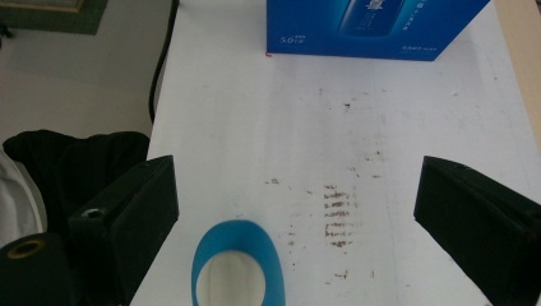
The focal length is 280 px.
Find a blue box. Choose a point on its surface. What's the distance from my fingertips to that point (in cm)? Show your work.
Where the fingertips would meet: at (292, 168), depth ≈ 11.2 cm
Blue box: at (377, 29), depth ≈ 35.1 cm
Forward = object depth − fingertip depth = 35.1 − 11.2 = 23.9 cm
Right of the fingertips ≈ 12.7 cm
Down from the fingertips ≈ -16.3 cm
Straight-line distance = √(forward² + right² + down²) = √(23.9² + 12.7² + (-16.3)²) = 31.6 cm
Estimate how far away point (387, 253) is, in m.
0.313
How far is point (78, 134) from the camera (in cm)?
106.5
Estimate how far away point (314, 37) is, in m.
0.371
